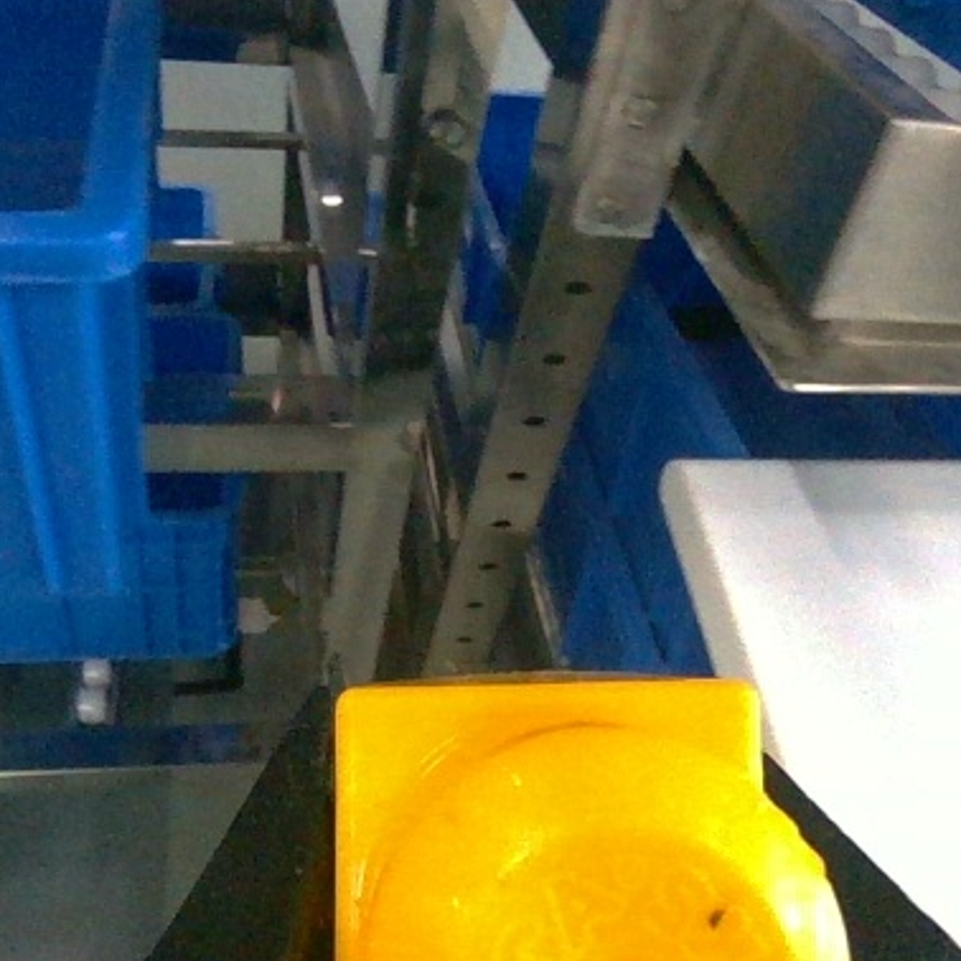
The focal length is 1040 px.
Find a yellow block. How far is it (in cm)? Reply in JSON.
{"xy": [580, 908], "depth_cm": 6.1}
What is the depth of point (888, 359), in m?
0.385
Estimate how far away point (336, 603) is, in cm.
71.7
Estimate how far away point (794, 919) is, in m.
0.060
